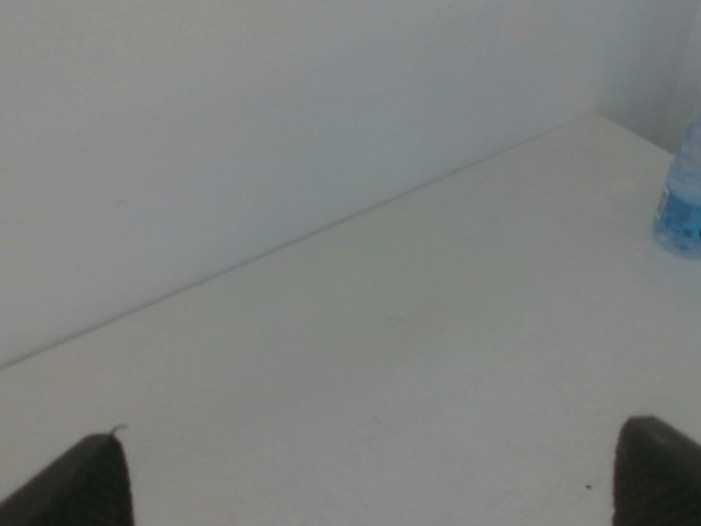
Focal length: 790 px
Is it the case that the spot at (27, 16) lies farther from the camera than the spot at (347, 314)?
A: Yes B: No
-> B
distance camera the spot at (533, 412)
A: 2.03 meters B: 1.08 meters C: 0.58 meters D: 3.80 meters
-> C
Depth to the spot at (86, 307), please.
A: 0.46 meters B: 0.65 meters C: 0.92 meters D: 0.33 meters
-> B
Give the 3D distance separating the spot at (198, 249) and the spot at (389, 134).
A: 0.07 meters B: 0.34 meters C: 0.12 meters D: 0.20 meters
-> D
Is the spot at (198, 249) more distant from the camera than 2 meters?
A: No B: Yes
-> A
